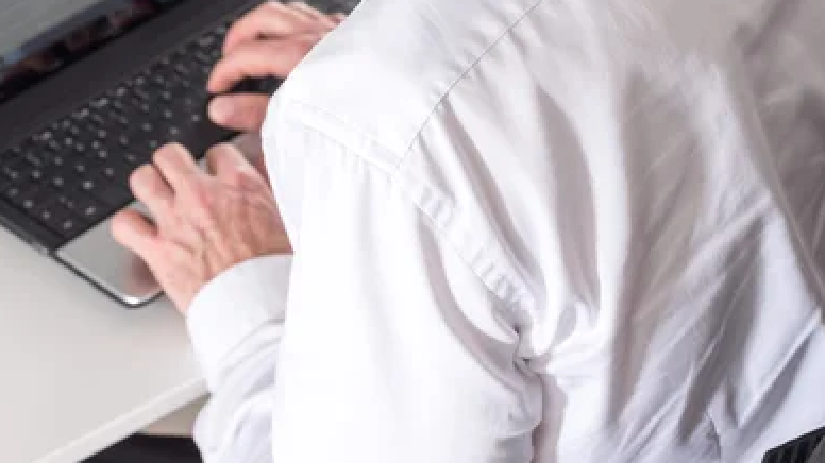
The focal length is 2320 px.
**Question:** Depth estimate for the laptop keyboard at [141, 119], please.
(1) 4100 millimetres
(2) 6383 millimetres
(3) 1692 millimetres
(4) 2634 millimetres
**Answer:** (3) 1692 millimetres

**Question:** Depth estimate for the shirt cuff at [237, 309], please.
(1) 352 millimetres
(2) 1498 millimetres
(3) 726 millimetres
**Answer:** (2) 1498 millimetres

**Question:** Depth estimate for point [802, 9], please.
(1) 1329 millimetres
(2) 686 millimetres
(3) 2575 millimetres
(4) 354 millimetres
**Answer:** (1) 1329 millimetres

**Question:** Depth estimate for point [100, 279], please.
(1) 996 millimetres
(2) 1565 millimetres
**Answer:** (2) 1565 millimetres

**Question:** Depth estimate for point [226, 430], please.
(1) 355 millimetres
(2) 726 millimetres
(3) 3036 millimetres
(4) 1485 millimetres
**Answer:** (4) 1485 millimetres

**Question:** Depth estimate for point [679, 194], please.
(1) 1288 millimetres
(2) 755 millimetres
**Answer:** (1) 1288 millimetres

